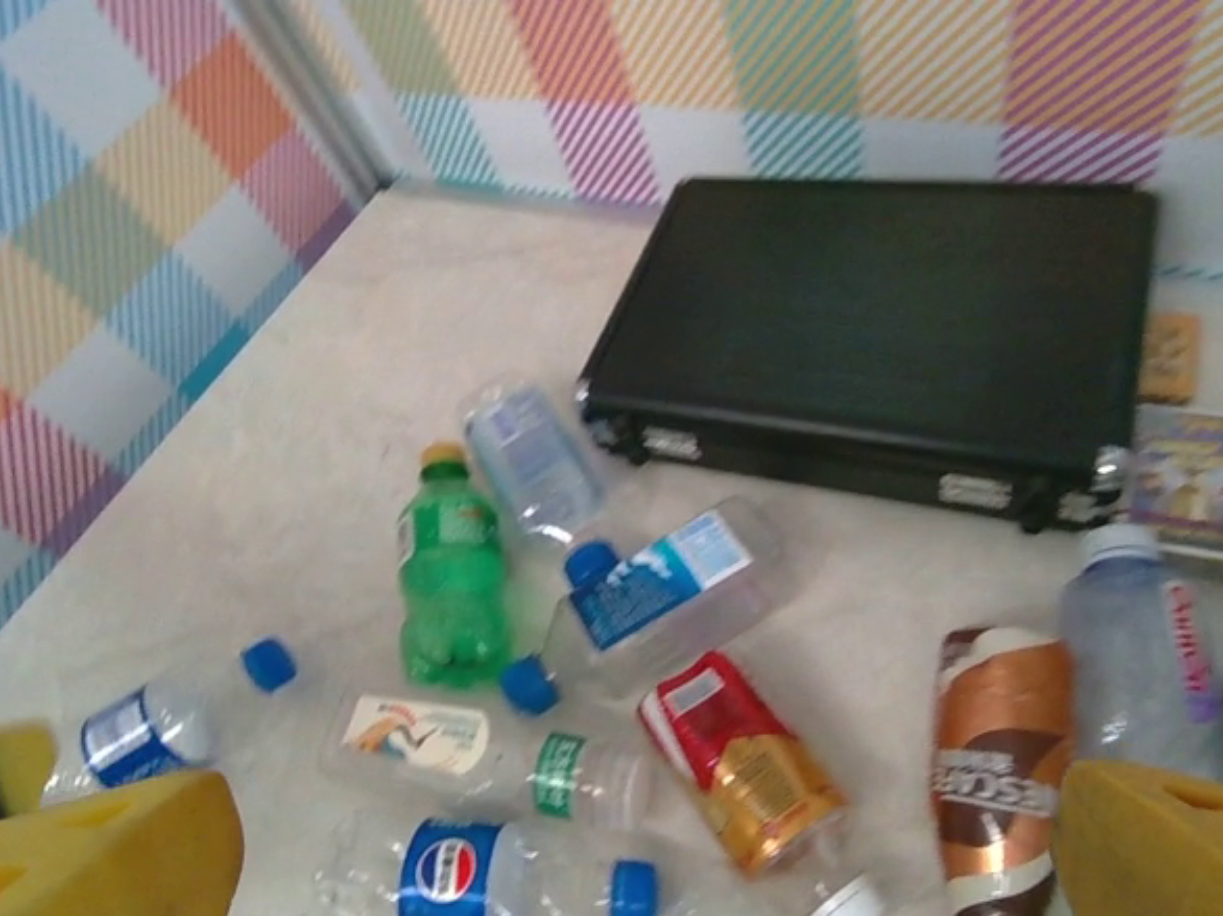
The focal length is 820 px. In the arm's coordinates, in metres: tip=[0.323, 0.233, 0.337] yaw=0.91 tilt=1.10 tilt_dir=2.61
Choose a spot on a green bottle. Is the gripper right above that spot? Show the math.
Green bottle: pixel (453, 564)
Spot straight below the gripper: below the picture
Gap right in the picture ≈ -0.173 m
Gap up in the picture ≈ 0.215 m
Picture right, in the arm's axes = (cos(yaw), sin(yaw)) = (cos(0.91), sin(0.91)) = (0.614, 0.790)
Picture up, in the arm's axes = (-sin(yaw), cos(yaw)) = (-0.790, 0.614)
Move = gap right × picture right + gap up × picture up = -0.173 × (0.614, 0.790) + 0.215 × (-0.790, 0.614) = (-0.276, -0.005) m
Goal = tip + move = (0.323, 0.233) + (-0.276, -0.005) = (0.047, 0.228) m
Length of the move = √((-0.276)² + (-0.005)²) = 0.276 m
Lined up (within 0.02 m)? 0.276 ≥ 0.02, so no
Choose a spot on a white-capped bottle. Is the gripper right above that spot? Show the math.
White-capped bottle: pixel (495, 766)
Spot straight below the gripper: below the picture
Gap right in the picture ≈ -0.139 m
Gap up in the picture ≈ 0.100 m
Picture right, in the arm's axes = (cos(yaw), sin(yaw)) = (cos(0.91), sin(0.91)) = (0.614, 0.790)
Picture up, in the arm's axes = (-sin(yaw), cos(yaw)) = (-0.790, 0.614)
Move = gap right × picture right + gap up × picture up = -0.139 × (0.614, 0.790) + 0.100 × (-0.790, 0.614) = (-0.164, -0.048) m
Goal = tip + move = (0.323, 0.233) + (-0.164, -0.048) = (0.159, 0.185) m
Length of the move = √((-0.164)² + (-0.048)²) = 0.171 m
Lined up (within 0.02 m)? 0.171 ≥ 0.02, so no
